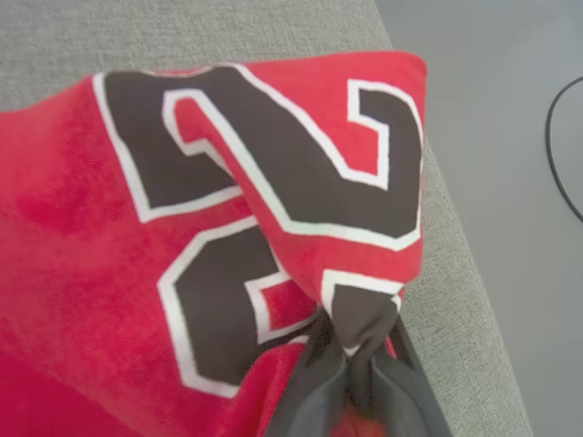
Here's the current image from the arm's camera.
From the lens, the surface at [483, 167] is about 54 cm away.
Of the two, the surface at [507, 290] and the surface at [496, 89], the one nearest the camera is the surface at [507, 290].
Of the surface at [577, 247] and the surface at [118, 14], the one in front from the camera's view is the surface at [118, 14].
